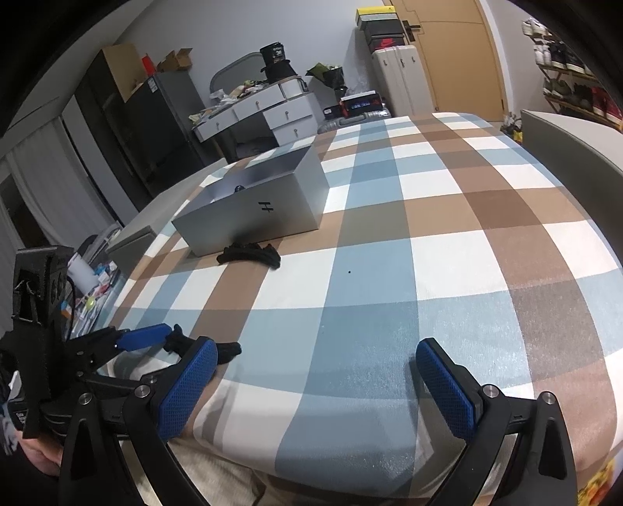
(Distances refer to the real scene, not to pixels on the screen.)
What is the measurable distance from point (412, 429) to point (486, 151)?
1.147 ft

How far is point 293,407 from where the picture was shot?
0.12 meters

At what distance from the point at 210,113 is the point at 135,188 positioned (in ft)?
4.50

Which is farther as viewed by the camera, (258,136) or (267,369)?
(258,136)

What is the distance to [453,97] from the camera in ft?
4.65

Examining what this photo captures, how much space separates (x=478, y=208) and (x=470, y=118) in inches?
15.35

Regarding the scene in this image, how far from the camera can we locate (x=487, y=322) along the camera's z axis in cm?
11.1

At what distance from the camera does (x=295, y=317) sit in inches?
6.61

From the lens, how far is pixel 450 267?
148mm

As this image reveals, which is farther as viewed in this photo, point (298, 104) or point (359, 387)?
point (298, 104)

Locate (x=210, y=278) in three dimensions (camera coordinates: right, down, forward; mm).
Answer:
(-118, 10, 247)

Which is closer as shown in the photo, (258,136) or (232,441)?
(232,441)

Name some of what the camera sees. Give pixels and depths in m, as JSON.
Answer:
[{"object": "checked table", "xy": [389, 291], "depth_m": 0.155}]

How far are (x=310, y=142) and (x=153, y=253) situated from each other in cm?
45.4

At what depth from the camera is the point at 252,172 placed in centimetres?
29.9

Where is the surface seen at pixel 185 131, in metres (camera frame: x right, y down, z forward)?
(-1.104, -1.151, 1.532)

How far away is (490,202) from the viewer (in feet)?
0.58

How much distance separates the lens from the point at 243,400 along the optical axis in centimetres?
13.1
